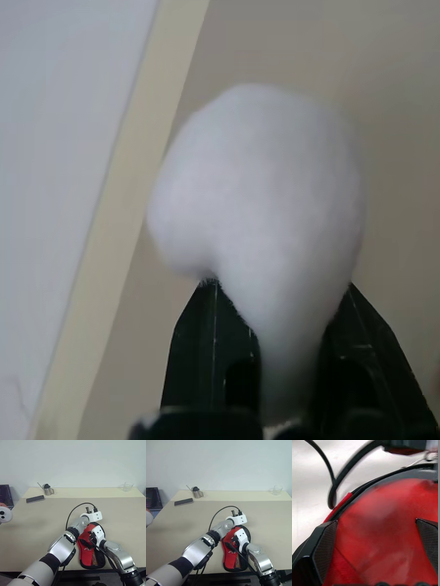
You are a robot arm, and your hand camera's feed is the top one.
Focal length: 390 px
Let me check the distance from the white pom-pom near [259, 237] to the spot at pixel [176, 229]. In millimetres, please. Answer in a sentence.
The Euclidean distance from the white pom-pom near [259, 237] to the spot at pixel [176, 229] measures 16 mm.

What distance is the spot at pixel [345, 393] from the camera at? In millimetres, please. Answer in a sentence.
From where the picture was taken, the spot at pixel [345, 393] is about 59 mm away.

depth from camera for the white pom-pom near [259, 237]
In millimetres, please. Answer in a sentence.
The photo places the white pom-pom near [259, 237] at a depth of 62 mm.

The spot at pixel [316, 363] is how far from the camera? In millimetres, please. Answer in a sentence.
The distance between the lens and the spot at pixel [316, 363] is 64 mm.

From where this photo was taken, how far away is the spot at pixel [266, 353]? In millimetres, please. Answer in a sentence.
The distance between the lens and the spot at pixel [266, 353] is 62 mm.

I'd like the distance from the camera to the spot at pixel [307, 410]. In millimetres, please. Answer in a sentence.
The camera sees the spot at pixel [307, 410] at a depth of 67 mm.

